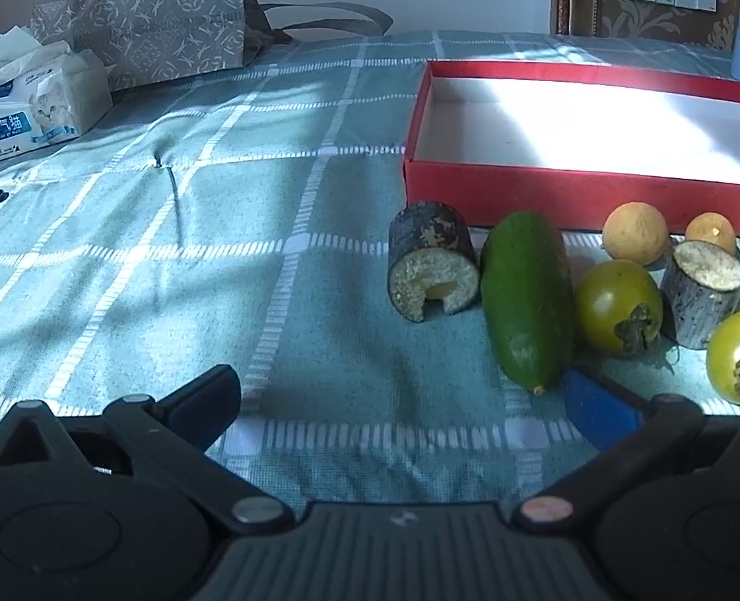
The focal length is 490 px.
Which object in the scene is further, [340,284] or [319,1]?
[319,1]

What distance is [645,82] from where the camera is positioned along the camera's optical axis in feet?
1.087

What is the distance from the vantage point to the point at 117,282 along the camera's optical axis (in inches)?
8.84

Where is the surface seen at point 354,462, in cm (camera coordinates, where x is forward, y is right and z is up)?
(14.2, -0.5, -4.9)

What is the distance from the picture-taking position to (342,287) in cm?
20.5

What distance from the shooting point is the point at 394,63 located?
0.459m

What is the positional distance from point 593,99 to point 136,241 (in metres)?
0.342

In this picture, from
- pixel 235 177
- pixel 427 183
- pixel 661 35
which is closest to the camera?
pixel 427 183

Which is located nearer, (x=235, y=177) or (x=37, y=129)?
(x=235, y=177)

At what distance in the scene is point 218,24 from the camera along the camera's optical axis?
1.522ft

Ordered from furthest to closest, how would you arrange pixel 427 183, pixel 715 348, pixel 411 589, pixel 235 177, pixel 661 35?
1. pixel 661 35
2. pixel 235 177
3. pixel 427 183
4. pixel 715 348
5. pixel 411 589

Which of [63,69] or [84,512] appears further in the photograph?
[63,69]

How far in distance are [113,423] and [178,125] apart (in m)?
0.357

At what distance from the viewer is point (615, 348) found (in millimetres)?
153

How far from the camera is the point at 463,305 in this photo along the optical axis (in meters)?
0.186

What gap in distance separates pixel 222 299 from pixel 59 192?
8.44 inches

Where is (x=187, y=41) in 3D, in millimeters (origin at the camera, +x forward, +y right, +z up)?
(463, -208, 279)

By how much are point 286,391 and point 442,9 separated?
702 mm

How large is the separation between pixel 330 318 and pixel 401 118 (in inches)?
8.35

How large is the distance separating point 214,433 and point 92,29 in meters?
0.538

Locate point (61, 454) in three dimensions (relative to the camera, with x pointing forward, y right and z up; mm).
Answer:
(72, -55, -28)

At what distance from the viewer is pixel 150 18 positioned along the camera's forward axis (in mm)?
445

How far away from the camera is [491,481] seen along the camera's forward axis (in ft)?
0.439
